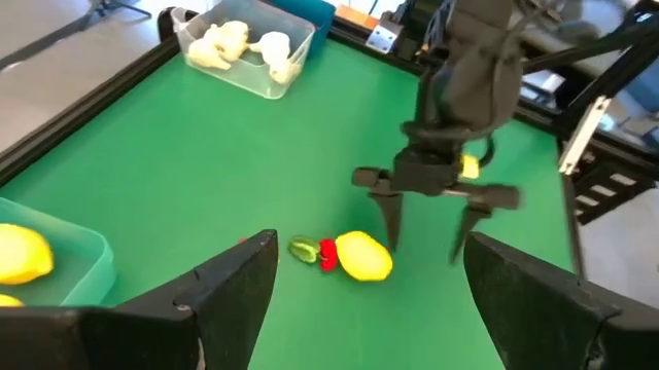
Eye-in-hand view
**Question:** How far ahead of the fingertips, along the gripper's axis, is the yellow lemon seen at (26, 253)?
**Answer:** It's 162 millimetres.

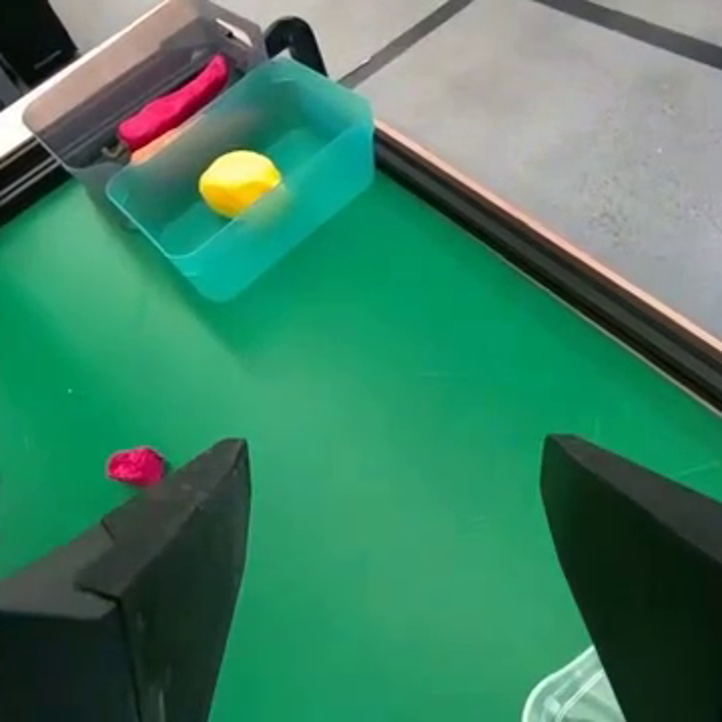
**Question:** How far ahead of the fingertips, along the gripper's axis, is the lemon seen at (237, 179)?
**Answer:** It's 433 millimetres.

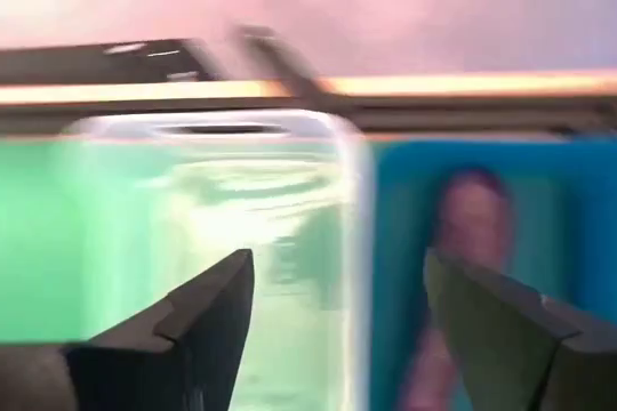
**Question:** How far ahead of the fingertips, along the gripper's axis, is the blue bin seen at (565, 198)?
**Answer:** It's 114 millimetres.

